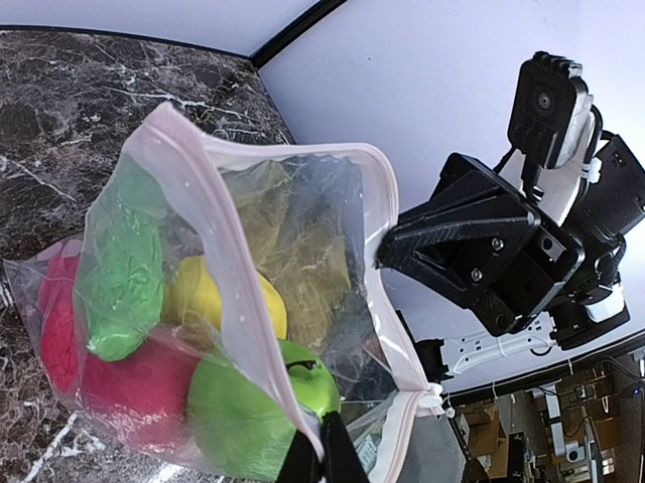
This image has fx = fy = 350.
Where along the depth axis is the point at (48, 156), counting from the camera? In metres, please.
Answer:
Approximately 0.296 m.
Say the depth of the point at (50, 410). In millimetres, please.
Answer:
Estimated at 216 mm.
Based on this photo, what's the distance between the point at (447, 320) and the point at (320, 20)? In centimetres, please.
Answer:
Just about 78.8 cm.
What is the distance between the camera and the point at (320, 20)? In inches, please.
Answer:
That's 27.9 in.
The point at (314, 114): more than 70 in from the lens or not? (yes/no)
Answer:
No
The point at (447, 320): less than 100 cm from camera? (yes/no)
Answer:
Yes
